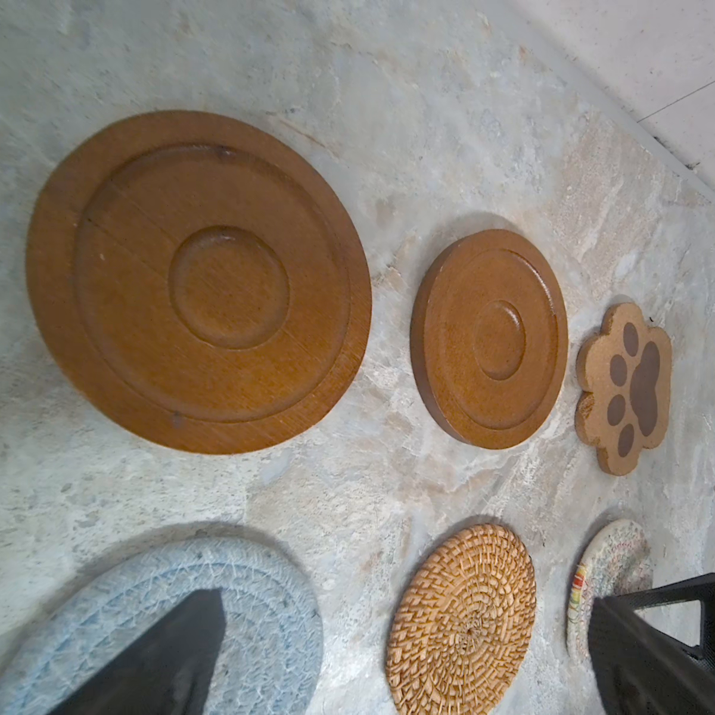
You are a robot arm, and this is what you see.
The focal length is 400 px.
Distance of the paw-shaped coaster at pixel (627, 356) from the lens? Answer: 0.296 metres.
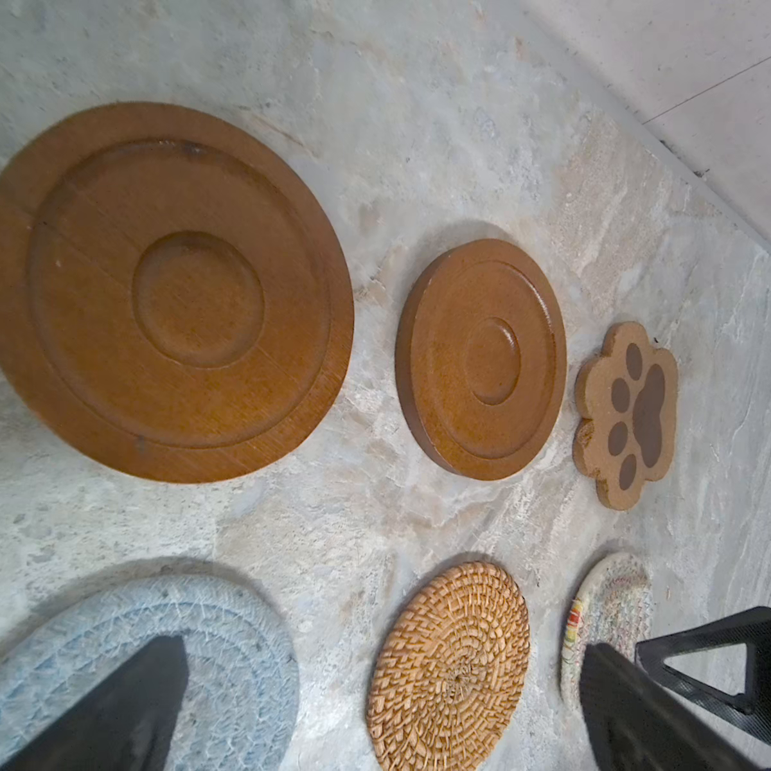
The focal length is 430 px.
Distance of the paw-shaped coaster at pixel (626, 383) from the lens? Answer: 0.289 metres.
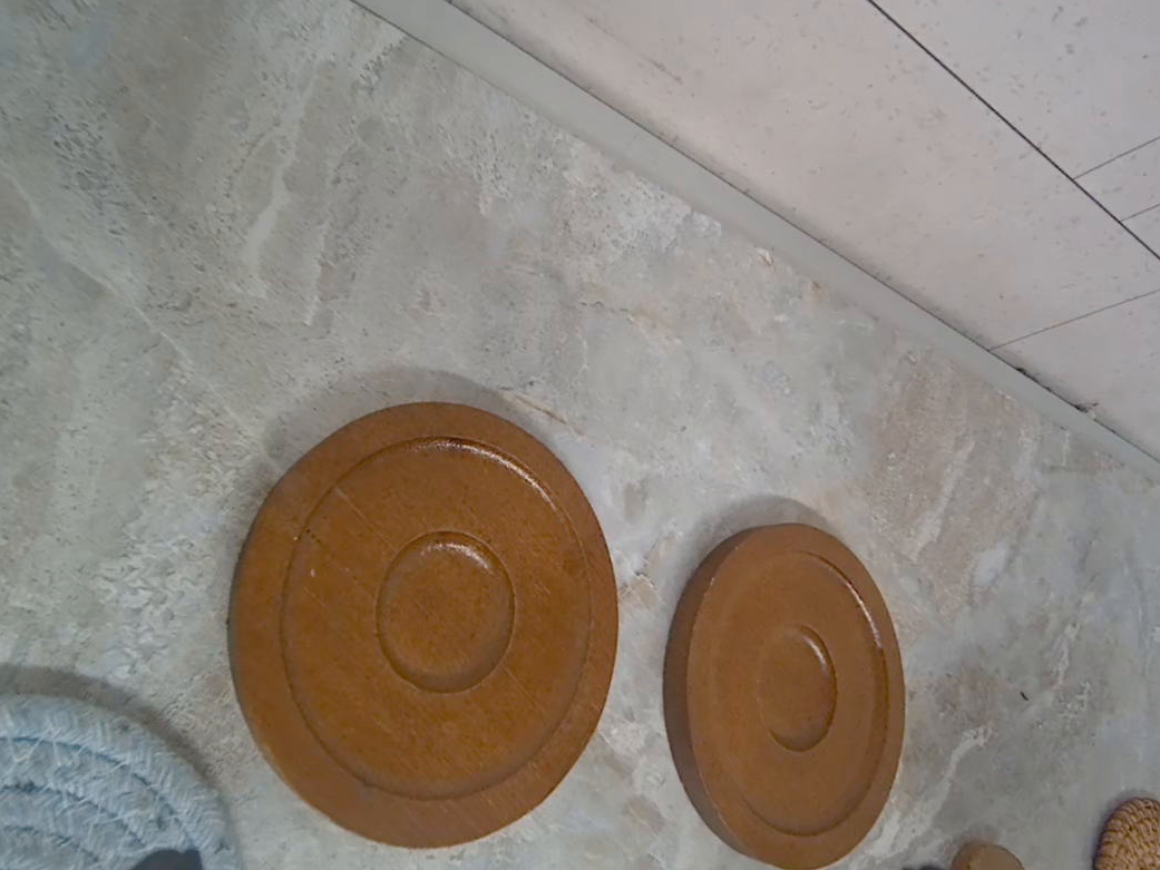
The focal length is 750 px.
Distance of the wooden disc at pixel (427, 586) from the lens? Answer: 0.206 metres.
